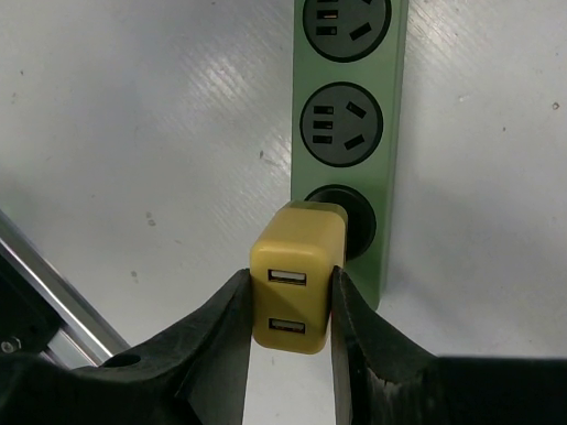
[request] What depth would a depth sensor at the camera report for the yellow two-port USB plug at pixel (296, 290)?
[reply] about 133 millimetres
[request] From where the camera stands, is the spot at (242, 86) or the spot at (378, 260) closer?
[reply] the spot at (378, 260)
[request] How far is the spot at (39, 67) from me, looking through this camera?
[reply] about 267 millimetres
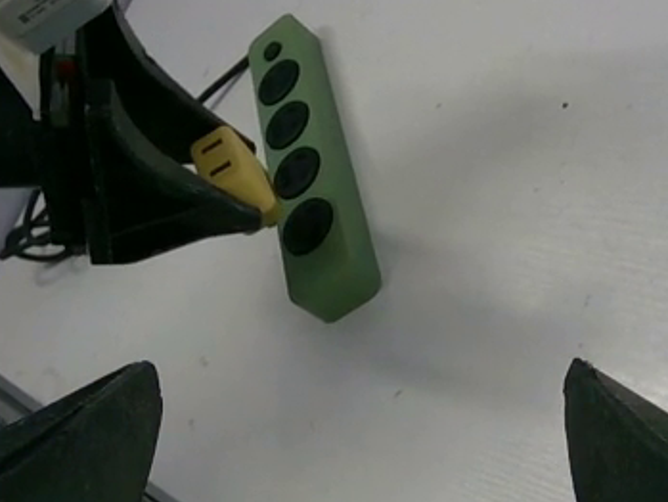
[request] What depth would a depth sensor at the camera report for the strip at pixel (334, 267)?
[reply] about 414 millimetres
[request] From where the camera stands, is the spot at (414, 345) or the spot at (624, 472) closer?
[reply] the spot at (624, 472)
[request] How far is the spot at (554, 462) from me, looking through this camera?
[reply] about 315 millimetres
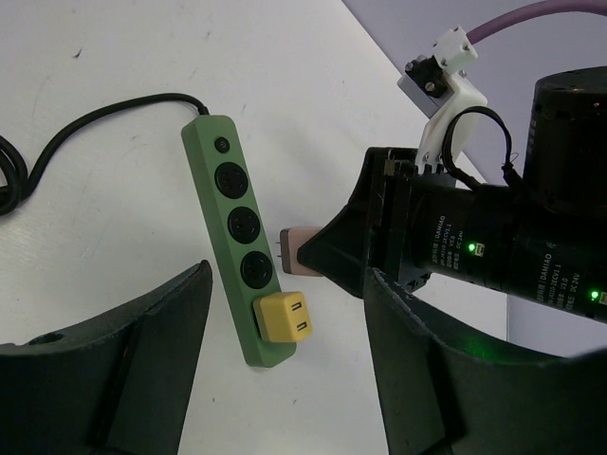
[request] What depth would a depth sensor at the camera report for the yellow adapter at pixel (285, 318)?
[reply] about 314 millimetres
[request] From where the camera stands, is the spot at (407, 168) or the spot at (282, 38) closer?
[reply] the spot at (407, 168)
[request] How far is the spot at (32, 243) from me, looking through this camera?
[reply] about 268 millimetres
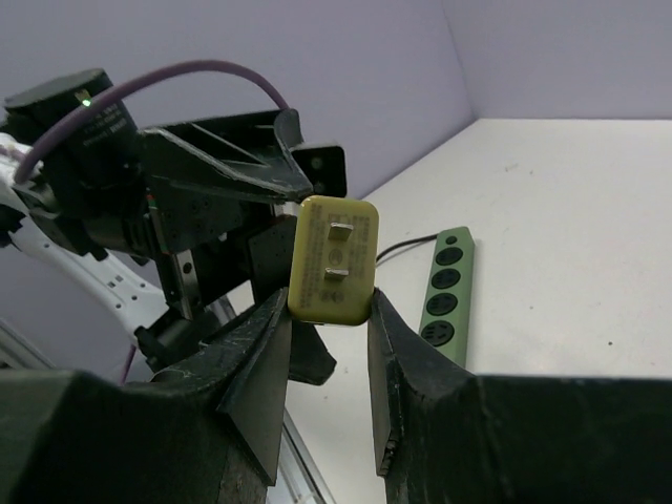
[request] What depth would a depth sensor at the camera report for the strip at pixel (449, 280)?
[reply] about 495 millimetres
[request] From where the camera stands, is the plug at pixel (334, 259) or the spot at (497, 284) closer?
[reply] the plug at pixel (334, 259)
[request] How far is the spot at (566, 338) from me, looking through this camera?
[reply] about 398 millimetres
